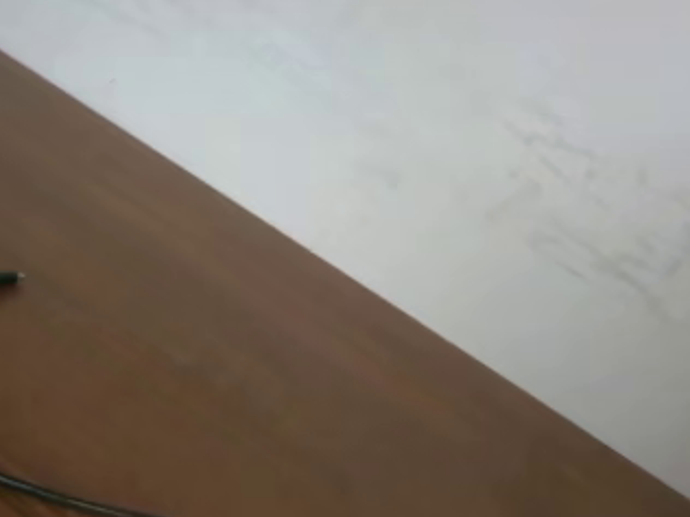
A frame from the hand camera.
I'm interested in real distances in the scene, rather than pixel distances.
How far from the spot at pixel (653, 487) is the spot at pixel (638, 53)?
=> Roughly 35.8 centimeters.
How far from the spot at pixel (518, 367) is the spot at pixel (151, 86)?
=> Roughly 41.2 centimeters.
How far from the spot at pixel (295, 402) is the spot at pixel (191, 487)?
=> Roughly 11.6 centimeters.
